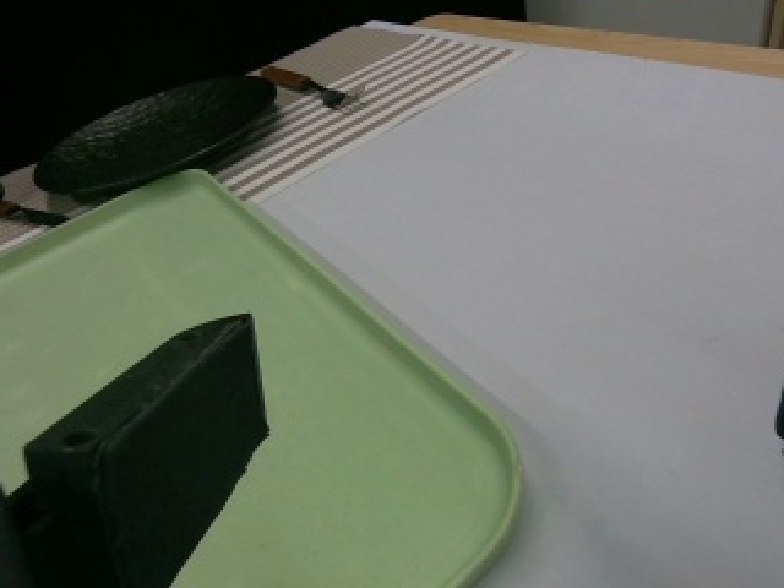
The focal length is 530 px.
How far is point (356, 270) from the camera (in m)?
0.283
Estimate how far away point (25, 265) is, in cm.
35.2
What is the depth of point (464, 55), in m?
0.503
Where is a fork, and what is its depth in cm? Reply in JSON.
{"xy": [341, 101], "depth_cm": 47.3}
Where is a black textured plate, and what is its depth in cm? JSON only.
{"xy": [162, 133], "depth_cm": 47.9}
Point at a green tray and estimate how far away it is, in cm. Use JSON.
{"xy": [373, 503], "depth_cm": 17.8}
